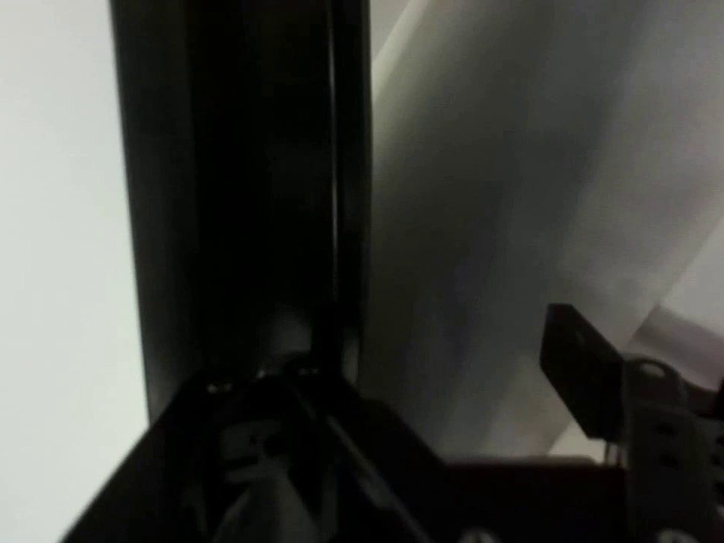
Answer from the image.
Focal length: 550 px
less depth (the spot at (72, 413) vs the spot at (302, 406)):
spot at (302, 406)
line length the spot at (569, 405) to the spot at (45, 105) (cm):
66.1
the spot at (569, 405) camera depth (cm):
14.7
the spot at (45, 105) depth estimate (cm):
61.3
estimated depth of the spot at (651, 459) (cm):
8.9
deeper object, the spot at (52, 228) vs the spot at (682, 428):
spot at (52, 228)
